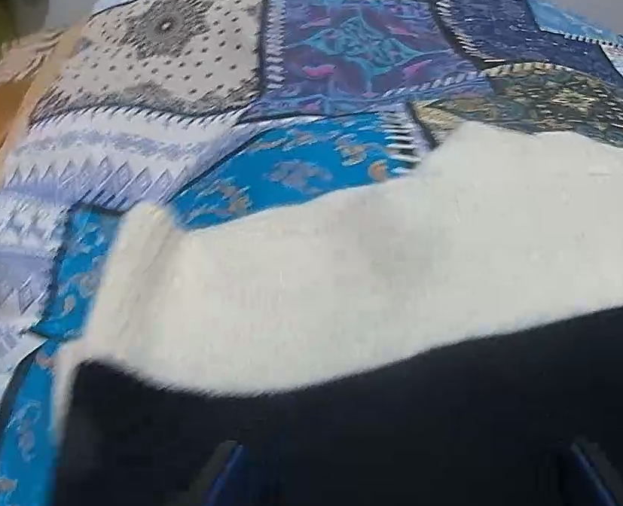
- dist the bed at (331,44) to the cream-and-navy garment at (489,294): 34.5 centimeters
- the cream-and-navy garment at (489,294) camera range: 14.8 centimeters
- the bed at (331,44) observed depth: 41.4 centimeters
- estimated depth of pixel (367,69): 38.9 centimeters
- d_depth(pixel (447,123), pixel (343,286)): 10.8 centimeters
- camera-to-pixel (32,491) distance: 14.1 centimeters
- est. distance pixel (194,496) to pixel (272,141): 22.8 centimeters
- farther of pixel (194,496) and pixel (272,141): pixel (272,141)
